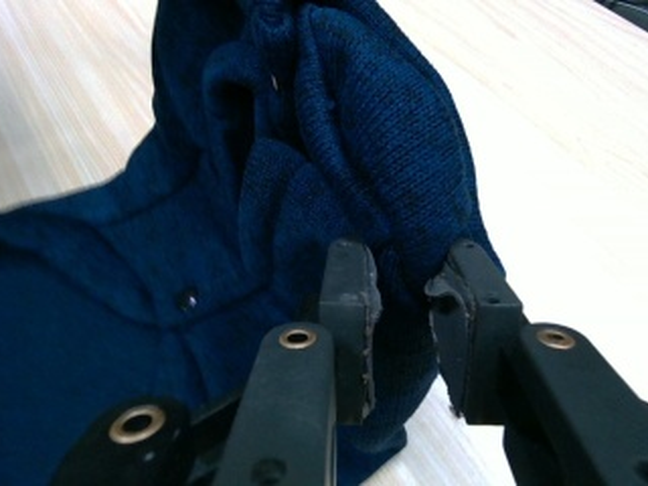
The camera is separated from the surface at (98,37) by 36.3cm.
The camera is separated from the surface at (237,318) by 22.1cm.
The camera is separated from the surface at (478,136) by 30.2cm.
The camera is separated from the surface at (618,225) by 26.0cm.
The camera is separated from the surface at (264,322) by 21.7cm.
